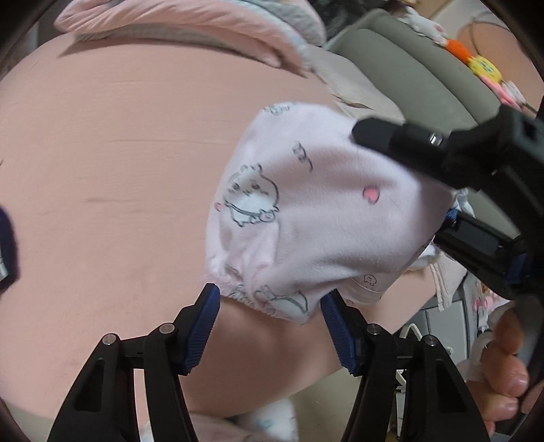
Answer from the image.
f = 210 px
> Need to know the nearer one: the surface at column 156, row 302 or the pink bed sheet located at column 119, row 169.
surface at column 156, row 302
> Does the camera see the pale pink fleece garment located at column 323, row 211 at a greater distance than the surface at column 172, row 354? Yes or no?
Yes
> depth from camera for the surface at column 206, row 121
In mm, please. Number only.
276
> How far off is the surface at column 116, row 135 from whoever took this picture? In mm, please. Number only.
204
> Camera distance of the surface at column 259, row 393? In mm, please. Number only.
159
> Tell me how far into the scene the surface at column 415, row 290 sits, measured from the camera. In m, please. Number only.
0.309
